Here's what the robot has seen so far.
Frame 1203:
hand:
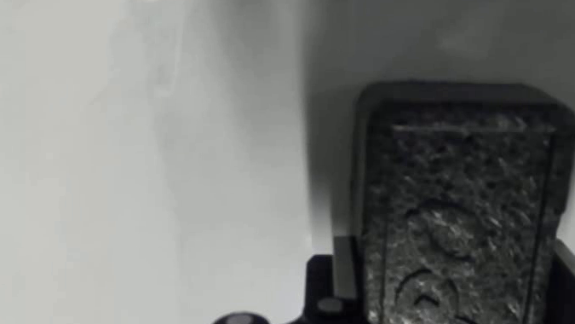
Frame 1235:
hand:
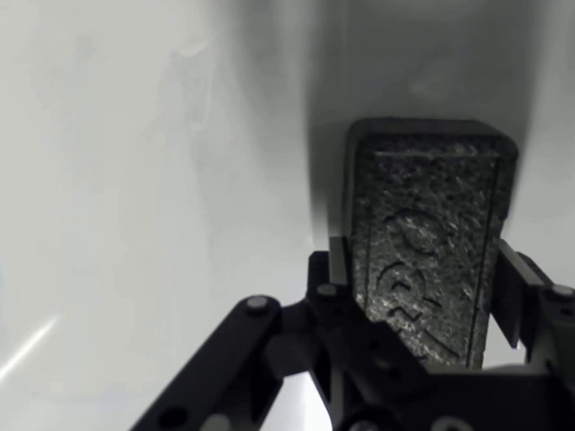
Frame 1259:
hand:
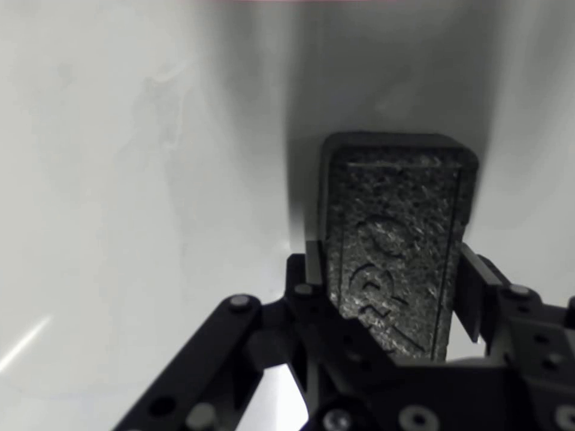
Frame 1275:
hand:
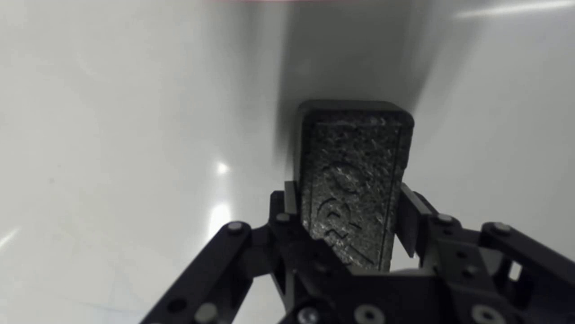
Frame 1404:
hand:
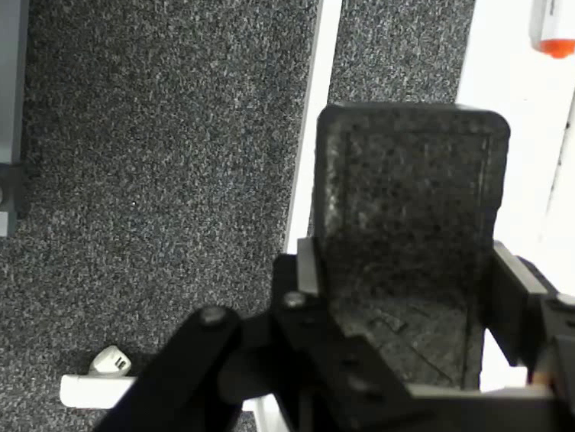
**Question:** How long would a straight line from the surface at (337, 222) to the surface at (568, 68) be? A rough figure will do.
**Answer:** 0.18m.

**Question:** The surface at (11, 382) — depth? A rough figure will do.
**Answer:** 1.03m.

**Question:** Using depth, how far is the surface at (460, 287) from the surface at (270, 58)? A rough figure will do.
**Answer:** 0.89m.

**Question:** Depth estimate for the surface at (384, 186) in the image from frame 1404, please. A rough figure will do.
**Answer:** 0.15m.

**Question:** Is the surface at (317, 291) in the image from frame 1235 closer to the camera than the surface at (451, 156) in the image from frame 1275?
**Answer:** Yes.

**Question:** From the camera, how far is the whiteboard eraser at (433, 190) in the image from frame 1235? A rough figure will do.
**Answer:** 0.13m.

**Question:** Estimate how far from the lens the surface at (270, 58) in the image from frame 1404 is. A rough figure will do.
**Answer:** 0.98m.

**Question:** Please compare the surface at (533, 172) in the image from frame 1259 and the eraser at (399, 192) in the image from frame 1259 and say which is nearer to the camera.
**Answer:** The eraser at (399, 192) in the image from frame 1259.

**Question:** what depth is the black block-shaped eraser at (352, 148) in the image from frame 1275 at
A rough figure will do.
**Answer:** 0.14m.

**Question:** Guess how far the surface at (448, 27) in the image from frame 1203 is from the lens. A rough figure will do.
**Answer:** 0.15m.

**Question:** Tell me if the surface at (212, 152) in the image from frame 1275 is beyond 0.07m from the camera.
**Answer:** Yes.

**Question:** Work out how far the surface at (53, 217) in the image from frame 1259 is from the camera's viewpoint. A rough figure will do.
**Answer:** 0.16m.

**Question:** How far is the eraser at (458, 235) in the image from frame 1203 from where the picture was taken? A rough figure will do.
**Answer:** 0.14m.

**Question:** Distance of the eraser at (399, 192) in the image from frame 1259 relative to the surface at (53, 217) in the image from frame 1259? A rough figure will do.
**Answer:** 0.13m.

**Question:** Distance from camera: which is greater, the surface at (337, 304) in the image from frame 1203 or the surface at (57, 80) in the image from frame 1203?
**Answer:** The surface at (57, 80) in the image from frame 1203.

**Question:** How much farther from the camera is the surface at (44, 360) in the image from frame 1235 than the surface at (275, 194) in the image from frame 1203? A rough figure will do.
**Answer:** 0.03m.

